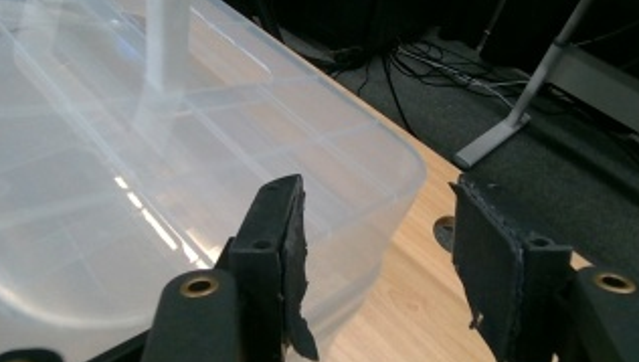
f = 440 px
[request] Which one is deeper in the image, the spot at <324, 27> or the spot at <261, 280>? Return JSON.
[reply] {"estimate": "spot at <324, 27>"}
[request] For my depth test, please say which of the spot at <435, 352> and the spot at <532, 108> is the farther object. Return JSON.
[reply] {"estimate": "spot at <532, 108>"}
[request] how far away is the spot at <458, 7> from the camera in this shot
Measure in cm. Return JSON.
[reply] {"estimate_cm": 204}
